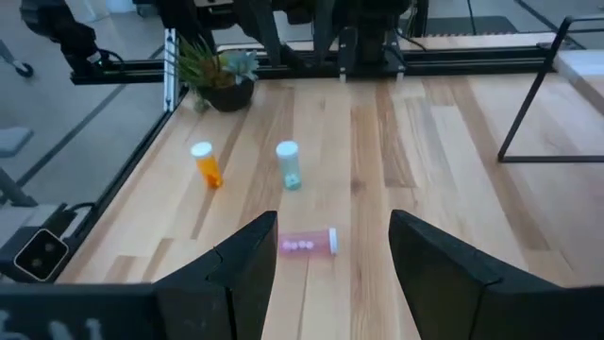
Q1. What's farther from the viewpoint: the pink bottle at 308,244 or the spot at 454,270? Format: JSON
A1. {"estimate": "pink bottle at 308,244"}

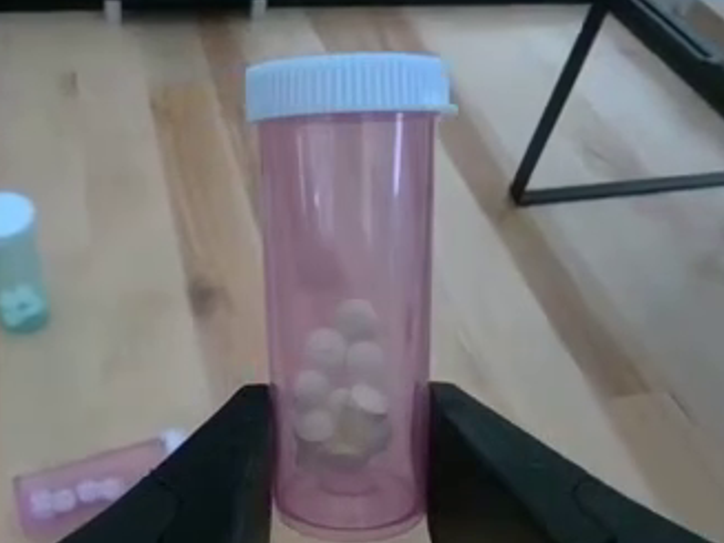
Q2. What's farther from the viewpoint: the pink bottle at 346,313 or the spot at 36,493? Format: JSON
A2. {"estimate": "spot at 36,493"}

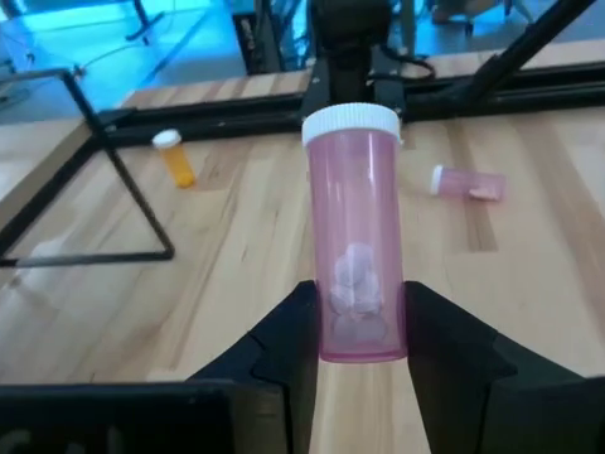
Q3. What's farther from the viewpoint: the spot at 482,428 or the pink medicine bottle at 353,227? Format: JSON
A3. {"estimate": "pink medicine bottle at 353,227"}

